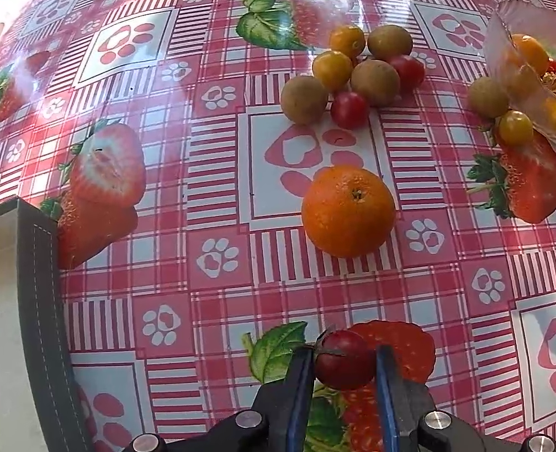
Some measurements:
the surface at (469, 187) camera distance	16 centimeters.
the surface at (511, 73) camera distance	15 centimeters.
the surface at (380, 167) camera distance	17 centimeters.
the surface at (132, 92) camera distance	19 centimeters.
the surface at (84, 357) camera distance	14 centimeters.
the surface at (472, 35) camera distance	21 centimeters.
